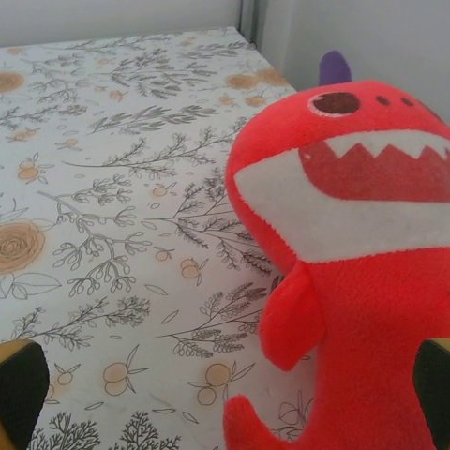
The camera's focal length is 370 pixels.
The distance from the fingertips to the thin pale sheet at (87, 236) is 15.9 cm.
